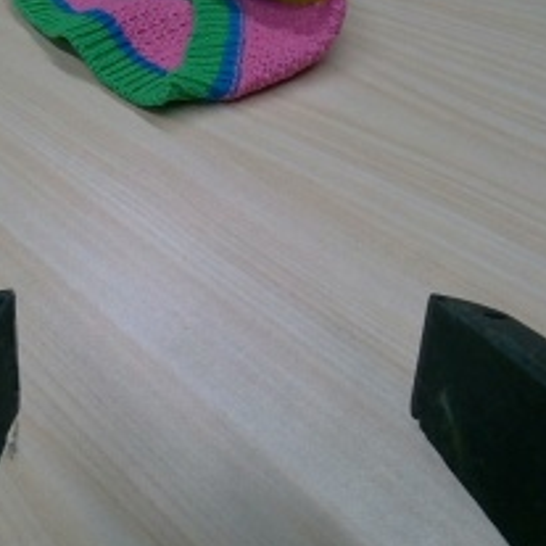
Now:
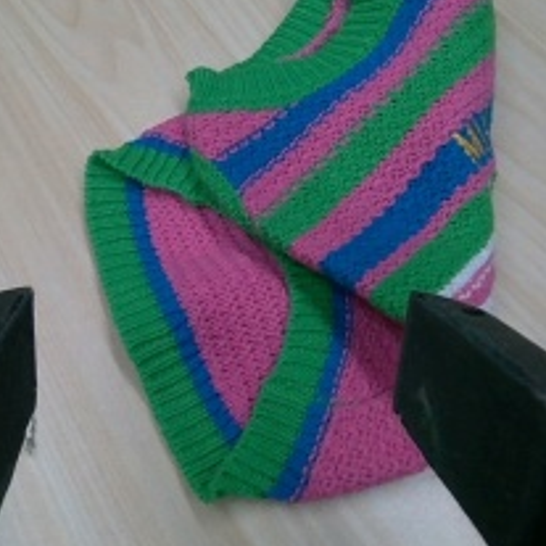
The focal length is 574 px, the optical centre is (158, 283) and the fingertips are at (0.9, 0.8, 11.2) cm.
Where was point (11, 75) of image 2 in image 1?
out of view
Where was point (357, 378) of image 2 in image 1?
[255, 25]
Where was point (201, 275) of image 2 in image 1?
[118, 4]
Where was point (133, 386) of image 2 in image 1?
[81, 78]
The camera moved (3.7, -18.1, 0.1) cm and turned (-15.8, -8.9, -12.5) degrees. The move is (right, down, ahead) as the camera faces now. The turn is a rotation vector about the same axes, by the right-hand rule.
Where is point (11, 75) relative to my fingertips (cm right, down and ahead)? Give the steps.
Same point in image 1: out of view, so can't triangulate
Depth by eye ≈ 26.4 cm
Right of the camera = (x - centre x) × depth / focal length = (11 - 158) × 26.4 / 574 = -6.8 cm
Down from the camera = (y - centre y) × depth / focal length = (75 - 283) × 26.4 / 574 = -9.6 cm
From the fingertips = (right, down, depth) - fingertips = (-6.8, -9.6, 26.4) - (0.9, 0.8, 11.2) = (-7.7, -10.4, 15.2) cm
Would closing now pinch that exact spot? no
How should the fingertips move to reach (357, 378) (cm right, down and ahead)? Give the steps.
Same point in image 1: (255, 25)
Lens distortion: small
Without the rotation = (255, 25) rotated by (15.8, 8.9, 12.5) degrees = (466, -172)
Disparity in y = -172 - 378 = -550 px
Pixels from centre = -172 - 283 = -455 px
Depth = (focal length × move down - pixels from centre × move ahead) / disparity = (574 × (-18.1) - (-455) × 0.1) / (-550) = (-10389.4 - (-45.5)) / (-550) = -10343.9 / (-550) = 18.8 cm
Right of the camera = (x - centre x) × depth / focal length = (357 - 158) × 18.8 / 574 = 6.5 cm
Down from the camera = (y - centre y) × depth / focal length = (378 - 283) × 18.8 / 574 = 3.1 cm
From the fingertips = (right, down, depth) - fingertips = (6.5, 3.1, 18.8) - (0.9, 0.8, 11.2) = (5.6, 2.3, 7.6) cm
Would closing now pinch that exact spot? no
